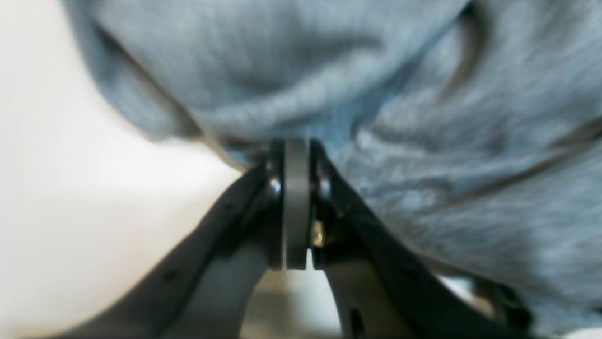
[request] Need to know how much deeper the spot at column 78, row 131 is than the spot at column 269, row 168.
[reply] about 5.5 cm
[request] Give me the depth of the t-shirt near column 378, row 83.
[reply] about 13.1 cm
[request] Tell me the distance from the viewpoint to the spot at column 372, row 88.
[reply] about 13.2 cm
[request] please estimate depth for the spot at column 417, row 214
[reply] about 13.1 cm
[request] Estimate the distance between the camera and the spot at column 484, row 191.
[reply] about 13.1 cm
[request] So how far away from us is the spot at column 233, row 27 in this picture?
[reply] about 12.3 cm
